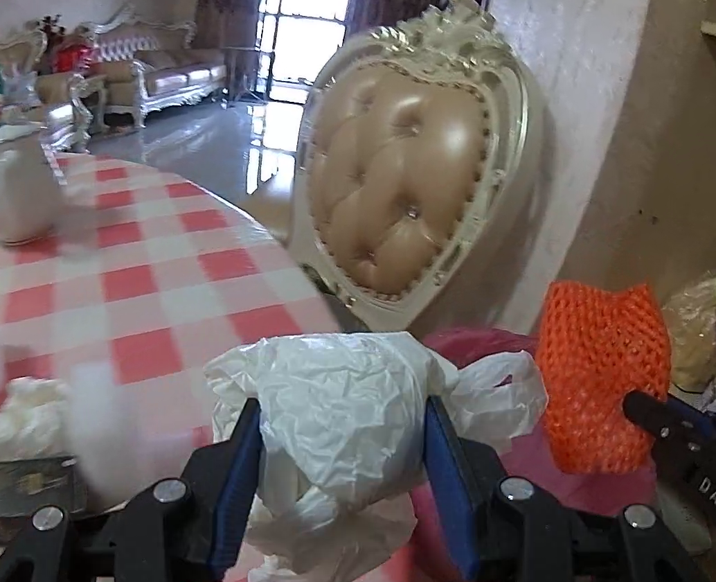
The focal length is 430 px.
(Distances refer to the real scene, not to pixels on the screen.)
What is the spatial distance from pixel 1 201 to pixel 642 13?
721 mm

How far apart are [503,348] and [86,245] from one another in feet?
1.58

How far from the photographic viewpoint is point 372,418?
103 millimetres

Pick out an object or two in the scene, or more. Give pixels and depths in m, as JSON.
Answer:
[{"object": "table", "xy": [153, 292], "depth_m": 0.387}, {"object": "crumpled bag", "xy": [346, 403], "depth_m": 0.106}]

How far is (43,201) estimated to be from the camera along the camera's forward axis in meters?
0.40

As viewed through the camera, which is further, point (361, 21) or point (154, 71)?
point (361, 21)

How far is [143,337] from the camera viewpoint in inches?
13.21

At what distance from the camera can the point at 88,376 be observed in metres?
0.19

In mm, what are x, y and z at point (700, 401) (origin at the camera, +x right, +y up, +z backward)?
(355, -110, -323)

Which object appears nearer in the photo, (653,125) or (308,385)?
(308,385)

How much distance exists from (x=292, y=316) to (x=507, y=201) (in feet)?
0.97

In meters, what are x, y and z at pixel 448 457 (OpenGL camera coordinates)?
(0.020, -0.037, -0.089)

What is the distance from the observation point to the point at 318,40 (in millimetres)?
4831

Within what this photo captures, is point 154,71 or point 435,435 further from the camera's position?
point 154,71

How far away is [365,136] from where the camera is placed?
2.186ft

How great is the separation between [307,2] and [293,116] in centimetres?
161.6

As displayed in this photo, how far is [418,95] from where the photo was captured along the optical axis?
611mm

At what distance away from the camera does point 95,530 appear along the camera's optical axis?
6.2 centimetres
